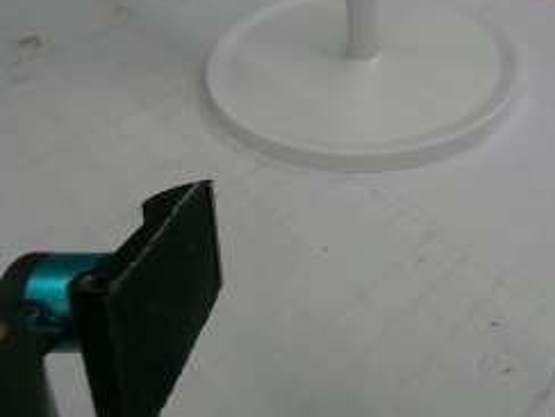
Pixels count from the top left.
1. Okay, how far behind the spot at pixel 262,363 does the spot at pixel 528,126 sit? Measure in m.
By about 0.070 metres.
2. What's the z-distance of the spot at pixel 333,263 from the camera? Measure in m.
The camera is 0.225 metres from the spot at pixel 333,263.
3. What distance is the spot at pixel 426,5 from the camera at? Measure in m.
Close to 0.360 metres.
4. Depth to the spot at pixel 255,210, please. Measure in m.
That's 0.254 metres.
